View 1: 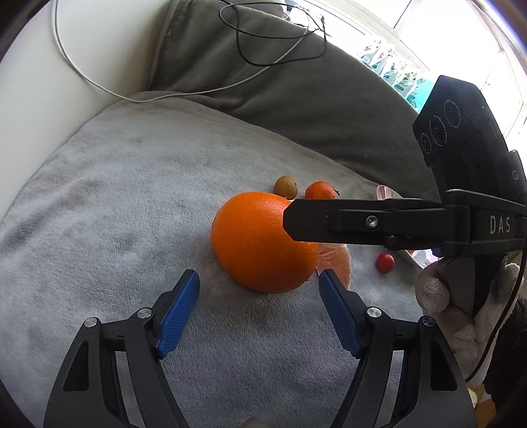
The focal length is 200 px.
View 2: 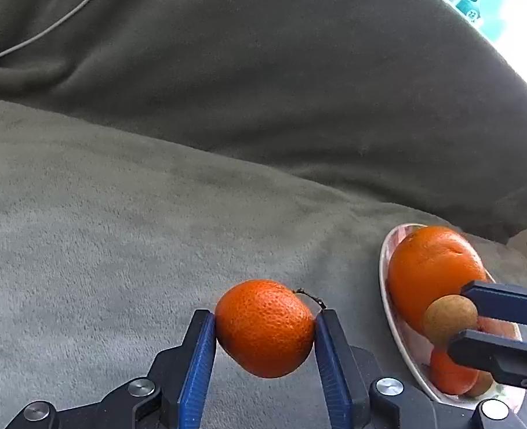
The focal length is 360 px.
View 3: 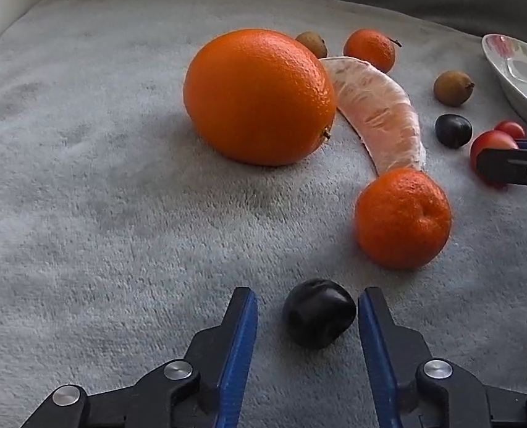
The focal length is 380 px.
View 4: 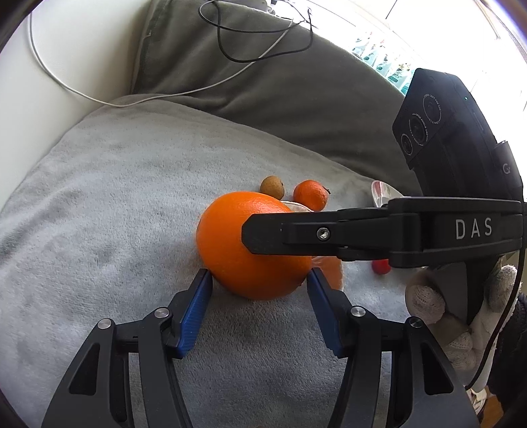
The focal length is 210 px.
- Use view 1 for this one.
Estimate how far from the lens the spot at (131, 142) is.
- 17.6 centimeters
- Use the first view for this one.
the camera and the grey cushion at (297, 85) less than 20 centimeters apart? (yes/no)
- no
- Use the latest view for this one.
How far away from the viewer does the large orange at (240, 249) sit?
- 10.2 centimeters
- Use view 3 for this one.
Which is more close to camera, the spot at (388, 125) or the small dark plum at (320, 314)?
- the small dark plum at (320, 314)
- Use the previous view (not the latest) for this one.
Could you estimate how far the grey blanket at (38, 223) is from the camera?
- 14.6 centimeters
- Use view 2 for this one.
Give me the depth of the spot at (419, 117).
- 30.5 centimeters
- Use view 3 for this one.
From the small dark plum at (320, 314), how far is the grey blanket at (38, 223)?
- 12.3 centimeters
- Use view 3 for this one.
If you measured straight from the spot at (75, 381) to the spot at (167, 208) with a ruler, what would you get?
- 8.0 centimeters
